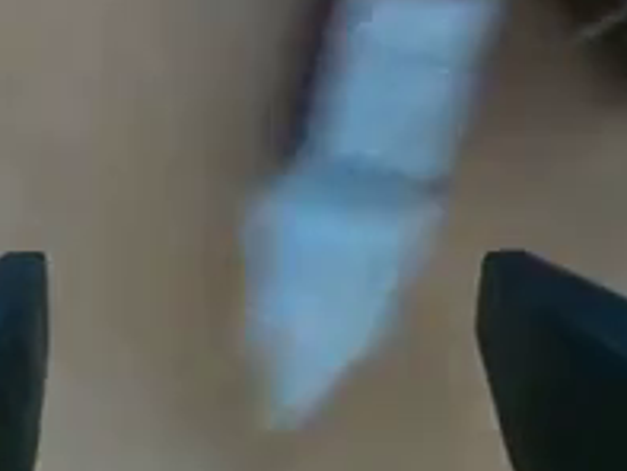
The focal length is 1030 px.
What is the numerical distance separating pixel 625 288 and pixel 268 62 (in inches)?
1.90

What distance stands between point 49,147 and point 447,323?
53 mm

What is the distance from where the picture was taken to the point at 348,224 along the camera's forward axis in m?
0.108

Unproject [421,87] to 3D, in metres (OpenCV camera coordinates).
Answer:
(0.011, -0.015, 0.106)

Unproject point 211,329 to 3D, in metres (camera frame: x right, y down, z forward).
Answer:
(-0.013, 0.011, 0.128)

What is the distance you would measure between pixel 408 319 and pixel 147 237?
0.108 ft

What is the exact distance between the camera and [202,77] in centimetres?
12.4

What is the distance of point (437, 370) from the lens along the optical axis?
126 mm

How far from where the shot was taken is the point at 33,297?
98 mm

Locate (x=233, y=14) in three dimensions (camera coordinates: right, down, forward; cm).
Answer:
(-1.0, -2.7, 12.3)

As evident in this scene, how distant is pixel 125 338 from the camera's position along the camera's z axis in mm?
129

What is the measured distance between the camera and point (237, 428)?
0.425 ft

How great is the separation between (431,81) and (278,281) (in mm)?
26

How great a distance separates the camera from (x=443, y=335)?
0.413 ft

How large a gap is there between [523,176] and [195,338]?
4.3 centimetres

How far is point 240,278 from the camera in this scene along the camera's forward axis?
0.127 metres

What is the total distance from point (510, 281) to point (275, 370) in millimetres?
28

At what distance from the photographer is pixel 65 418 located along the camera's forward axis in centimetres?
13.1
